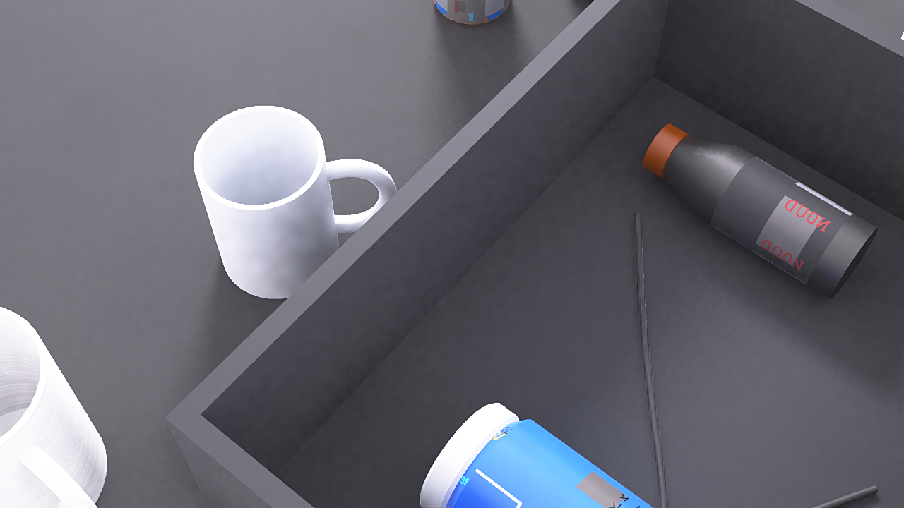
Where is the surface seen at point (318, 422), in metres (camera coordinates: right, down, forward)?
(-0.071, 0.090, 0.647)

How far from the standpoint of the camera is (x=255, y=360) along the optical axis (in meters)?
0.544

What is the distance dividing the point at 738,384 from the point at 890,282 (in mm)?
116

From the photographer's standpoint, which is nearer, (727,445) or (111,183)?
(727,445)

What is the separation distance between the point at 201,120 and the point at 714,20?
32.4 centimetres

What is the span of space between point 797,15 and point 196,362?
0.385 metres

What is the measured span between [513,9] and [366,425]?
12.68 inches

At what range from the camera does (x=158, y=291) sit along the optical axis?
706mm

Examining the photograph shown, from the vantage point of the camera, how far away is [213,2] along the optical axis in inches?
32.63

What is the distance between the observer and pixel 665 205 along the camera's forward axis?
73.0 cm

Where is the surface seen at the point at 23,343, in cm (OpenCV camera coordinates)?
(-20.9, 4.4, 59.3)

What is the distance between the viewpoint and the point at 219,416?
1.792ft

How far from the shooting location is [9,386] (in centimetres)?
63.9

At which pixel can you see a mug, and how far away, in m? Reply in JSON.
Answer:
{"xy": [270, 173], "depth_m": 0.710}

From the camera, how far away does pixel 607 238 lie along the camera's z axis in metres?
0.718

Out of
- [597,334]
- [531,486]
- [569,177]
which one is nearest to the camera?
[531,486]

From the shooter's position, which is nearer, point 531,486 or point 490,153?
point 531,486

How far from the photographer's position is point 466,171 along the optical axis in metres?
0.620
